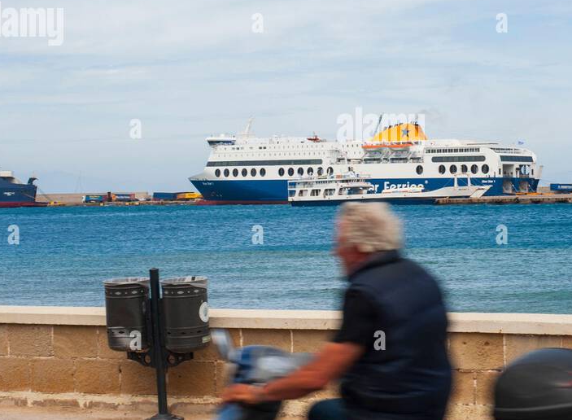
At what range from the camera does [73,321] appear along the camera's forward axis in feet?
23.1

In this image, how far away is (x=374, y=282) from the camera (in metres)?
2.78

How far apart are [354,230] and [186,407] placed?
4.11m

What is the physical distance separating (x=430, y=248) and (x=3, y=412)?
38929 mm

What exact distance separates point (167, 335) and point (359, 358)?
3872 mm

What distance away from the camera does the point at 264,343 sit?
21.6 feet

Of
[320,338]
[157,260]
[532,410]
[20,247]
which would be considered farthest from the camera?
[20,247]

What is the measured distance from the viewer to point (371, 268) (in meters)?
2.84

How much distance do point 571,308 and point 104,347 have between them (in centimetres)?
1757

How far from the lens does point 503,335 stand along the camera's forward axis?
5926 millimetres

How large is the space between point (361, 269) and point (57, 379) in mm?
4725

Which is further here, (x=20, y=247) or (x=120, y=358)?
(x=20, y=247)

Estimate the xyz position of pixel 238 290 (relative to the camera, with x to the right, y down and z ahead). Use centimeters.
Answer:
(-135, 234, 2881)

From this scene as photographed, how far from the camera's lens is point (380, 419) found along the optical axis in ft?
9.23

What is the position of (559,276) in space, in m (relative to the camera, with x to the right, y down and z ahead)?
(8.54, 2.09, 30.12)

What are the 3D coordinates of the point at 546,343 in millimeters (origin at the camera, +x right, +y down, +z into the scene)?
(1565, 804, 5818)

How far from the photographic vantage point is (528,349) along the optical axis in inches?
227

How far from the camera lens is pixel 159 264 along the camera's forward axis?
4292 cm

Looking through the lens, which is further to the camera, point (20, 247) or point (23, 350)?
point (20, 247)

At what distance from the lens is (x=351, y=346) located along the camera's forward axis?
2.80 m

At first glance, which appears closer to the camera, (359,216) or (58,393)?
(359,216)

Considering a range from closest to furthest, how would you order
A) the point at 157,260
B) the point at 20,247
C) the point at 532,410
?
1. the point at 532,410
2. the point at 157,260
3. the point at 20,247

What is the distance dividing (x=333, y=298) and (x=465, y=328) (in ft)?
64.7
